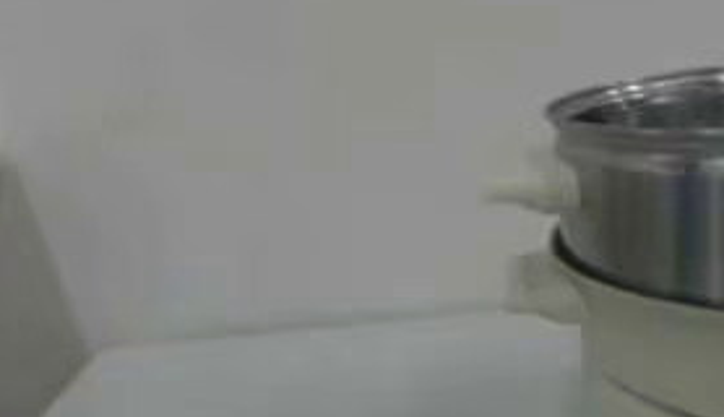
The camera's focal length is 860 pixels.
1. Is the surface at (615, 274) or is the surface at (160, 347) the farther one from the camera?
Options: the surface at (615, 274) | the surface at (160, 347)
the surface at (160, 347)
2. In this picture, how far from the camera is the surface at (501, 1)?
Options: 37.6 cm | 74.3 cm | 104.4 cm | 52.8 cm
74.3 cm
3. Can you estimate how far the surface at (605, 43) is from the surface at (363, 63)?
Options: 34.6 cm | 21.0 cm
21.0 cm
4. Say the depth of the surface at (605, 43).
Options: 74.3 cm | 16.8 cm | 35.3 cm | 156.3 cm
74.3 cm
